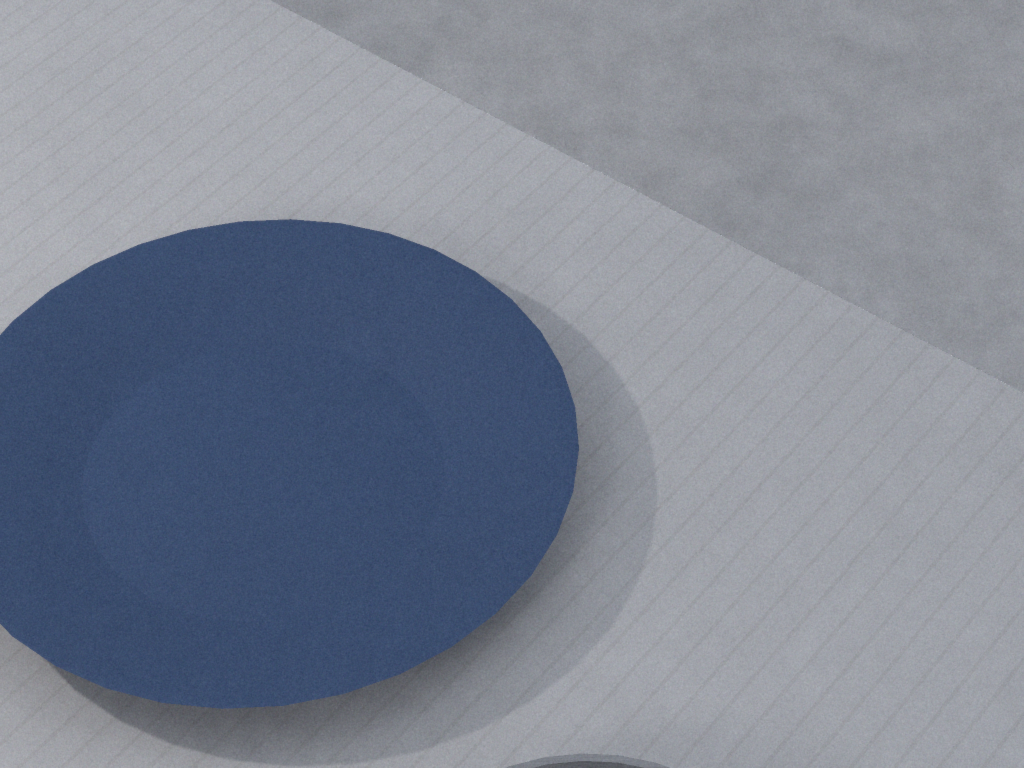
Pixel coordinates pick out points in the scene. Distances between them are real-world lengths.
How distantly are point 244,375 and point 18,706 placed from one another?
0.179 m

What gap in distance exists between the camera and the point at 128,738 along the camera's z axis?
2.919 ft

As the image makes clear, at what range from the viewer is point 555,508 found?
3.052 ft

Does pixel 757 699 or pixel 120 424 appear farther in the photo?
pixel 120 424

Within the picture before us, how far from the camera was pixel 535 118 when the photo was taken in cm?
250.8

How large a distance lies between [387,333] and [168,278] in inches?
3.84

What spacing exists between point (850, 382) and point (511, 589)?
0.191m

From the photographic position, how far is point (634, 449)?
0.981 meters

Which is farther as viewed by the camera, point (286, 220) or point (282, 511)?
point (286, 220)

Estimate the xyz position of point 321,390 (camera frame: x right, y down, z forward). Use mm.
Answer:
(-79, 3, 999)

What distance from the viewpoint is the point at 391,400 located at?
3.264ft

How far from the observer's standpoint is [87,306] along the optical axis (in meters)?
1.012

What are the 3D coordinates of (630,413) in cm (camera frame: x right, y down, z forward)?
(4.9, 1.2, 99.4)

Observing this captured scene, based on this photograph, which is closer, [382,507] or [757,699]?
[757,699]

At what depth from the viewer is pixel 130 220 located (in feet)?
3.523

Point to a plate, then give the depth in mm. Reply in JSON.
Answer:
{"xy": [272, 463], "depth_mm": 973}

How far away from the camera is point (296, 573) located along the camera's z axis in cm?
93.5

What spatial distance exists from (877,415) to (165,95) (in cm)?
37.4
